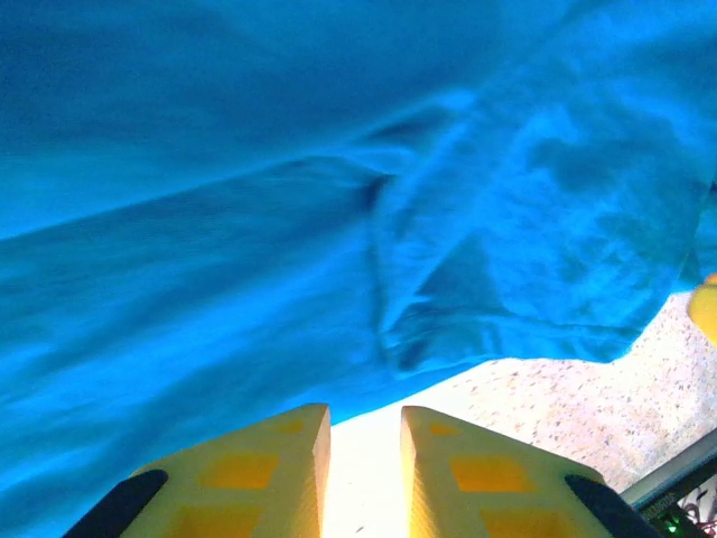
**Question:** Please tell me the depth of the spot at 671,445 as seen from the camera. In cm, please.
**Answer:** 32.1 cm

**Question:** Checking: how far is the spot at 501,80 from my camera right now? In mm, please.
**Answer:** 153 mm

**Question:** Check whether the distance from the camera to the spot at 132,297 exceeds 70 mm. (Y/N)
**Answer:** Y

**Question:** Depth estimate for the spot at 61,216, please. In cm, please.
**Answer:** 10.6 cm

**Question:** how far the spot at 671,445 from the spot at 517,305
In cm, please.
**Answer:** 24.8 cm

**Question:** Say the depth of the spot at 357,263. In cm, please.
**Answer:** 14.8 cm

